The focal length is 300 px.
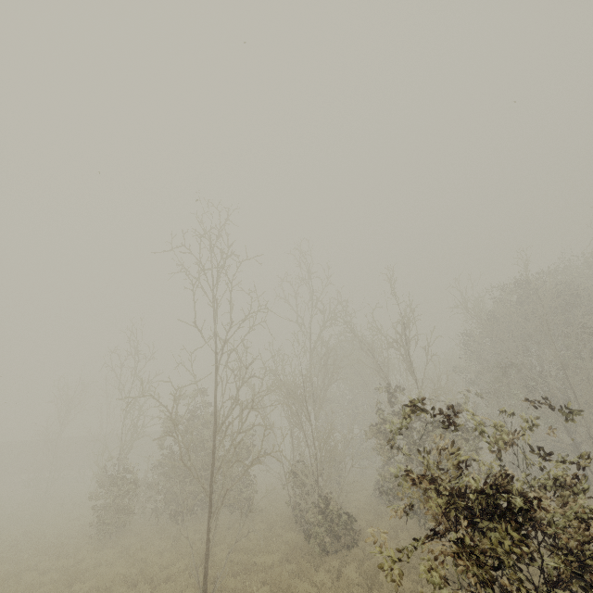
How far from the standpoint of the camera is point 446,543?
330cm

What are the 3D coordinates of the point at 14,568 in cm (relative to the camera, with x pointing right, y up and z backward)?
(-1148, -1106, -1206)

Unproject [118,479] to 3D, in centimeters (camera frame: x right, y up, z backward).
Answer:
(-888, -911, -1477)

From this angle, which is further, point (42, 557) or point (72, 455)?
point (72, 455)

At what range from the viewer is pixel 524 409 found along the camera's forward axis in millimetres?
17953

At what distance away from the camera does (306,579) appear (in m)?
9.40

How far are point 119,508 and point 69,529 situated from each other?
4438mm

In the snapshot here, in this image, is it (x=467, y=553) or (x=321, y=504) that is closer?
(x=467, y=553)

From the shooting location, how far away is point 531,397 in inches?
666

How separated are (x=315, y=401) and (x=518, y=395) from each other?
11556 mm

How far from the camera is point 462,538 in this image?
10.7 ft

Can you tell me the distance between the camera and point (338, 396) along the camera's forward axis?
3266cm

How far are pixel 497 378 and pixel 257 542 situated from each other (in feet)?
52.1

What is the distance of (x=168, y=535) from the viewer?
14289 mm

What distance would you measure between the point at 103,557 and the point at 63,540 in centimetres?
456

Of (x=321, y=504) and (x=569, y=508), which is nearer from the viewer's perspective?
(x=569, y=508)

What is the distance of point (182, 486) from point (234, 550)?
506 cm

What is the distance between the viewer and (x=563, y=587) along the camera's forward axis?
412 centimetres

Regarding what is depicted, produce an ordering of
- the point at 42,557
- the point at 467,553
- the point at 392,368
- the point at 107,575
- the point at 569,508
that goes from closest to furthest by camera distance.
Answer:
the point at 467,553, the point at 569,508, the point at 107,575, the point at 42,557, the point at 392,368

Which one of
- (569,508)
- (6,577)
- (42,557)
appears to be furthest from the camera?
(42,557)

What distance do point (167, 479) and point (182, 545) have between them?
14.3 ft

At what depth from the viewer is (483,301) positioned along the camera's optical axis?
23000mm

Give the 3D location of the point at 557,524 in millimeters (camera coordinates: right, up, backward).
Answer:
(3464, -3033, -3938)
